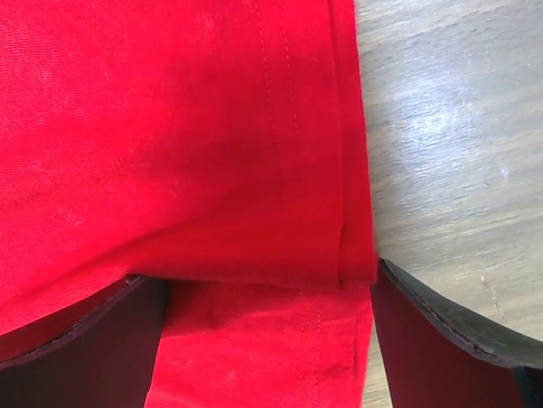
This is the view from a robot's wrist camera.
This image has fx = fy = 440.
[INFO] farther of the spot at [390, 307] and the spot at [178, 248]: the spot at [178, 248]
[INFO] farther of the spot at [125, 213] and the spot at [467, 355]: the spot at [125, 213]
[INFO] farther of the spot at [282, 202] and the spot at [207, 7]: the spot at [282, 202]
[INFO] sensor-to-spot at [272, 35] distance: 11.9 cm
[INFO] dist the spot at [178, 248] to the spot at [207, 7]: 7.3 cm
